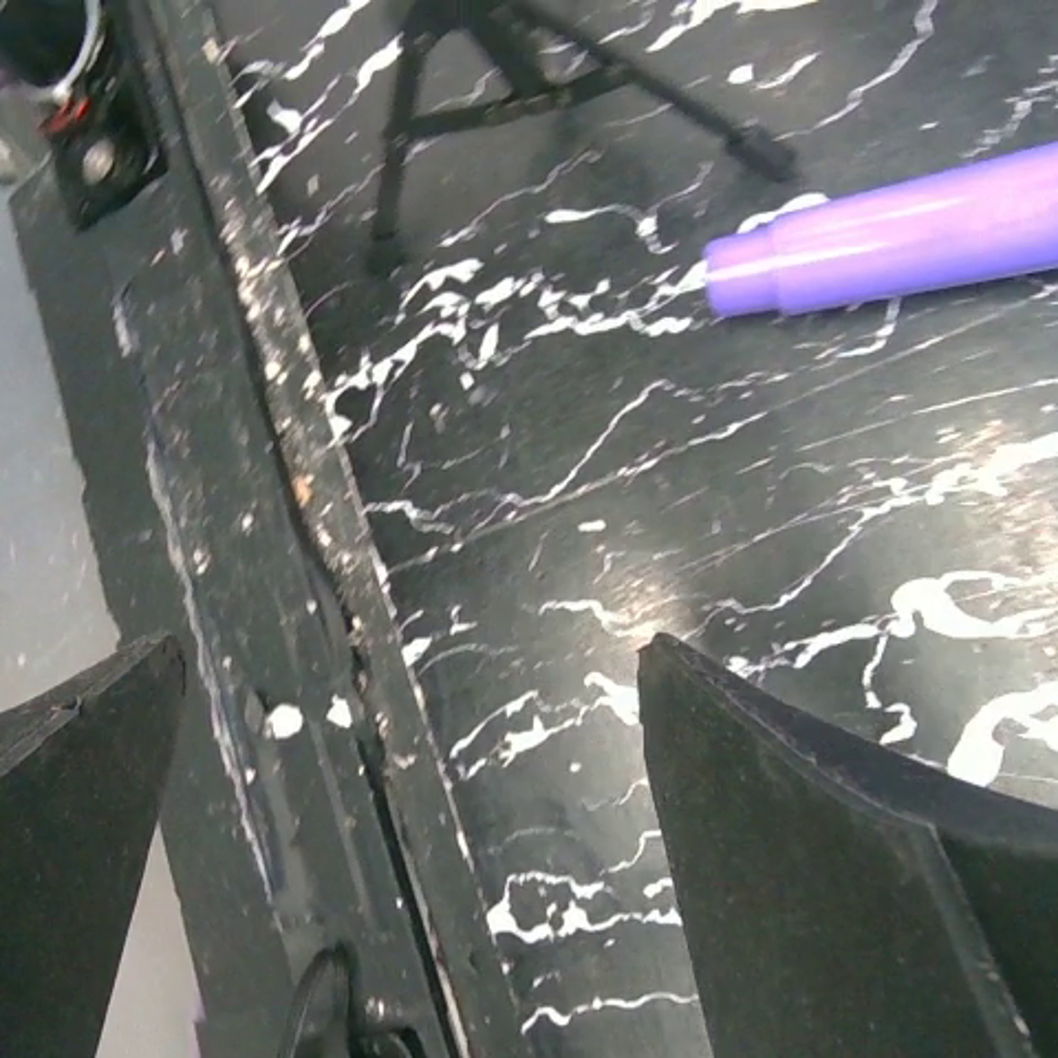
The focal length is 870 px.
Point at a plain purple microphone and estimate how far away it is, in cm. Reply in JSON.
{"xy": [1028, 210], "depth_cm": 22.7}
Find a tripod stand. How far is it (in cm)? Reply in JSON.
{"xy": [494, 42], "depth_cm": 29.2}
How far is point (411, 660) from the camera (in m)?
0.347
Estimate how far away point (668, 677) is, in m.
0.129
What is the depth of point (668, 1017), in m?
0.290
